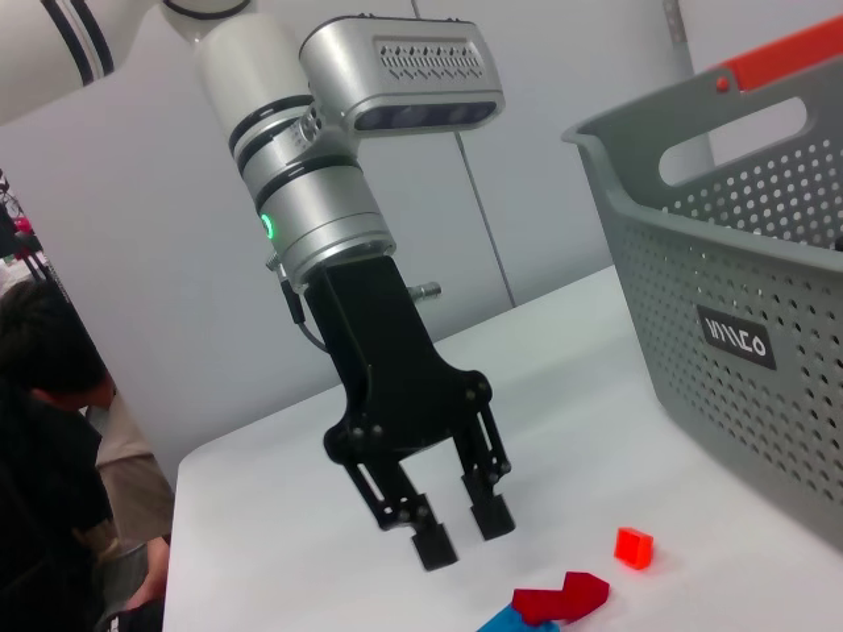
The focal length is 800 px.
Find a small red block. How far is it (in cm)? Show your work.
Location: (634, 547)
Endpoints: (615, 545), (653, 552)
Size in pixels = sqrt((653 - 615)^2 + (552 - 545)^2) = 39 px
True size: about 2.0 cm
Depth = focal length * true size / size in pixels = 800 * 2.0 / 39 = 41.0 cm
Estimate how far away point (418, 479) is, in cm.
57.3
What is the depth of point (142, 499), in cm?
119.3
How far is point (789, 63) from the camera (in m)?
0.54
